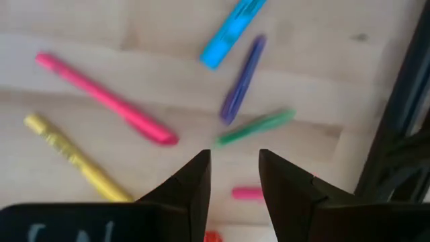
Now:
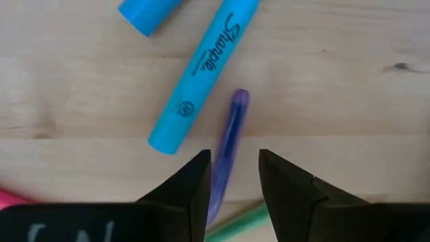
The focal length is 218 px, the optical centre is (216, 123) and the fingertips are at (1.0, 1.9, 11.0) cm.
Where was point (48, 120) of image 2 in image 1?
[131, 35]
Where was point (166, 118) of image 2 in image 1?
[214, 43]
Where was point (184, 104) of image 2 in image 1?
[227, 36]
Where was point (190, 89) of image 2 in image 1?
[232, 26]
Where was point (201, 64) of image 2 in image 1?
[242, 10]
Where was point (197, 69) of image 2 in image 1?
[239, 14]
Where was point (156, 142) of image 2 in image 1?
[206, 57]
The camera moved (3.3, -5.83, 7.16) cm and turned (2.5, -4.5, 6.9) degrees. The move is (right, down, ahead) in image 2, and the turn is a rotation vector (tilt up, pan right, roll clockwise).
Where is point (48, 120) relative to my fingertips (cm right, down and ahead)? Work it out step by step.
Same point in image 1: (131, 35)
Lens distortion: small
Without the rotation = (131, 35) rotated by (-2.5, 4.5, -6.9) degrees = (142, 57)
Parallax in x = 142 - 48 = 94 px
Pixels from centre = 142 - 216 = -74 px
Depth = (focal length · move right - pixels from centre · move ahead) / parallax = (218 · 3.3 - (-74) · 7.16) / 94 = (719.4 - (-529.84)) / 94 = 1249.24 / 94 = 13.3 cm
Right of the camera ≈ -10.4 cm
Down from the camera ≈ -0.2 cm
From the fingertips = (right, down, depth) - fingertips = (-10.4, -0.2, 13.3) - (1.0, 1.9, 11.0) = (-11.4, -2.1, 2.3) cm
If I closed now, would that point be between the fingertips? no
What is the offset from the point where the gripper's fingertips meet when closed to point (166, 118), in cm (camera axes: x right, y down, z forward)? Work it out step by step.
Same point in image 1: (214, 43)
Lens distortion: small
Without the rotation = (214, 43) rotated by (-2.5, 4.5, -6.9) degrees = (222, 53)
Parallax in y = 53 - 118 = -65 px
Pixels from centre = 53 - 123 = -70 px
Depth = (focal length · move down - pixels from centre · move ahead) / parallax = (218 · (-5.83) - (-70) · 7.16) / (-65) = (-1270.94 - (-501.2)) / (-65) = -769.74 / (-65) = 11.8 cm
Right of the camera = (x - centre x) · depth / focal length = (166 - 216) · 11.8 / 218 = -2.7 cm
Down from the camera = (y - centre y) · depth / focal length = (118 - 123) · 11.8 / 218 = -0.3 cm
From the fingertips = (right, down, depth) - fingertips = (-2.7, -0.3, 11.8) - (1.0, 1.9, 11.0) = (-3.7, -2.2, 0.8) cm
If I closed now, would that point be between the fingertips? no
